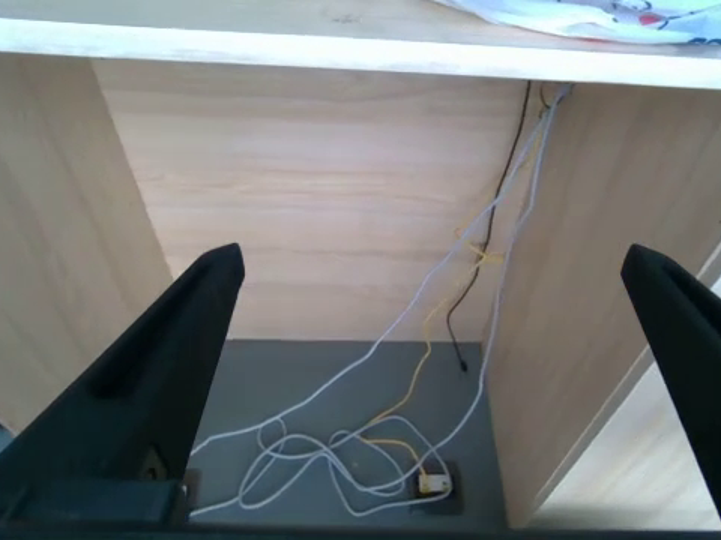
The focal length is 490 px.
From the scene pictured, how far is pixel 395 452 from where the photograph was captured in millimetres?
1000

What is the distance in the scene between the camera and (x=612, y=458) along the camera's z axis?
64.0cm

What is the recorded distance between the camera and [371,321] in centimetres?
110.7

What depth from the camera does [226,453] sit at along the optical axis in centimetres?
100.1

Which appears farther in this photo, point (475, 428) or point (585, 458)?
point (475, 428)

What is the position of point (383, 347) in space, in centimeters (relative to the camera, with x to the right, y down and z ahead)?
(5.7, 18.4, 114.3)

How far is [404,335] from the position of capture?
1145 mm

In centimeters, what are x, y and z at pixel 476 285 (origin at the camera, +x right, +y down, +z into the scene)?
(24.5, 3.6, 101.1)

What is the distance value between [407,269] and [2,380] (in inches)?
25.85

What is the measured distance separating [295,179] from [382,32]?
1.829 feet

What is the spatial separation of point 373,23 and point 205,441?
963 mm

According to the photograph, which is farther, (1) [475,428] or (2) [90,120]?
(1) [475,428]

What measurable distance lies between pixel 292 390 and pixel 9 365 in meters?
0.598

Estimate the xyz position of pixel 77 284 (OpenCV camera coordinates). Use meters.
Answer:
(-0.369, 0.020, 0.670)

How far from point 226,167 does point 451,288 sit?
1.657ft

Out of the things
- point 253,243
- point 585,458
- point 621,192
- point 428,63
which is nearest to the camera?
point 428,63

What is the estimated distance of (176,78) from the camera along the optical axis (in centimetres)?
69.9

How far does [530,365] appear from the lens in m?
0.815

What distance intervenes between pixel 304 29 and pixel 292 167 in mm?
535

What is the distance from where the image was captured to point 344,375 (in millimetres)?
1101

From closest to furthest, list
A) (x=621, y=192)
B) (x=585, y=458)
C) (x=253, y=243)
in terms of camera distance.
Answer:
(x=621, y=192) → (x=585, y=458) → (x=253, y=243)

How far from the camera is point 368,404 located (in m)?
1.059

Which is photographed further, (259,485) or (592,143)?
(259,485)
